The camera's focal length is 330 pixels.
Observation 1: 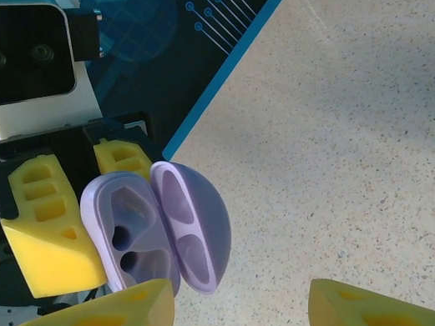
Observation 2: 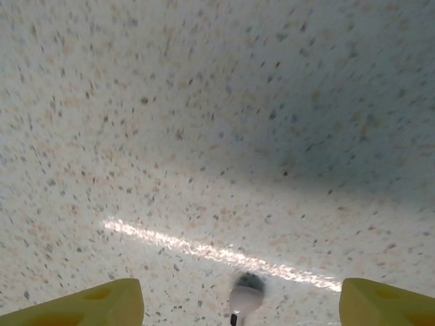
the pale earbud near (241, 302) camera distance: 15.3 centimetres
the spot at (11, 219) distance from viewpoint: 18.9 centimetres
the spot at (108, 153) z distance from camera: 17.0 centimetres
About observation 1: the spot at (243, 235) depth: 45.9 centimetres
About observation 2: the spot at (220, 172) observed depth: 15.8 centimetres
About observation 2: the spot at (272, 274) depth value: 15.8 centimetres
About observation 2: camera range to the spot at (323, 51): 14.0 centimetres
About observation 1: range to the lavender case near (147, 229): 11.1 centimetres
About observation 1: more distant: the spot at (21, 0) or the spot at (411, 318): The spot at (21, 0)
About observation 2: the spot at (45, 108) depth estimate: 17.5 centimetres
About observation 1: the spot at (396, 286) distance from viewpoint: 28.7 centimetres
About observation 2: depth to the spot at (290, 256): 15.5 centimetres
